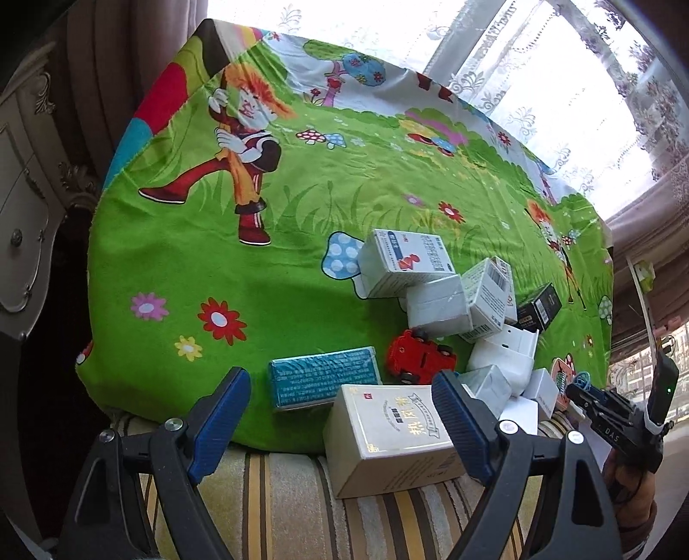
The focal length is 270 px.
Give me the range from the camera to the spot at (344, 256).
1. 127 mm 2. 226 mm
2
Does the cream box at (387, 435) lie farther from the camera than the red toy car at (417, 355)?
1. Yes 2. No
2
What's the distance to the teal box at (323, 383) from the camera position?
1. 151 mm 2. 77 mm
1
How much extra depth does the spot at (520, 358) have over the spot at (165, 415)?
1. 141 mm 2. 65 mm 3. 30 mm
2
